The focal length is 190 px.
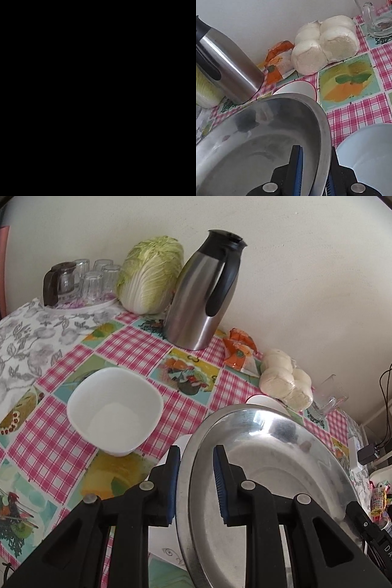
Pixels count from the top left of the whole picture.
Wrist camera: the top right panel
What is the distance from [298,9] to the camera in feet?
1.719

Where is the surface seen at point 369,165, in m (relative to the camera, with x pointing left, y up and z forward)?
(-0.088, -0.080, 0.200)

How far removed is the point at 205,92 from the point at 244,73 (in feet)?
0.542

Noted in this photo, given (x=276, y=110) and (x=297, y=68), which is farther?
(x=297, y=68)

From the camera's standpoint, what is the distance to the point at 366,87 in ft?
1.010

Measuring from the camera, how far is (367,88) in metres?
0.305

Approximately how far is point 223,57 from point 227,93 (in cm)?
11.0

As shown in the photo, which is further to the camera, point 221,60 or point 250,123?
point 221,60

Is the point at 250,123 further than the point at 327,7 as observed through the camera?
No

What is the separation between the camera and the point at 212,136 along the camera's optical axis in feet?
0.775

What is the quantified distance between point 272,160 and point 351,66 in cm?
25.8

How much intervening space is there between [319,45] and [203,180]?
1.040 feet

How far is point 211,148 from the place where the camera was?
9.19 inches

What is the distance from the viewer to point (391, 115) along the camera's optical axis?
251 millimetres

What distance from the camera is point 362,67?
340 millimetres

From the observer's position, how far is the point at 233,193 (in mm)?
174

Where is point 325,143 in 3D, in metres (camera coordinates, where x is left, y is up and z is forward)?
(-0.019, -0.028, 0.113)
